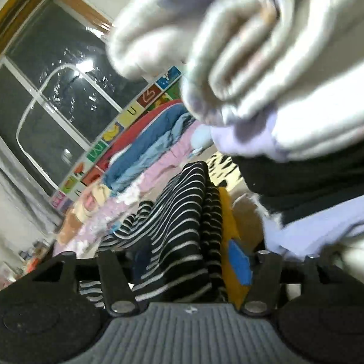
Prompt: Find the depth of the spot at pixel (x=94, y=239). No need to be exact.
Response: 107 centimeters

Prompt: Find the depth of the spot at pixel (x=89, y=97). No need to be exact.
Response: 139 centimeters

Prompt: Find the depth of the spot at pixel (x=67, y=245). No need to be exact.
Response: 123 centimeters

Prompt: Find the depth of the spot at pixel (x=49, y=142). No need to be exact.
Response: 148 centimeters

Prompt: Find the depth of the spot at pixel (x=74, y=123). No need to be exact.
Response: 145 centimeters

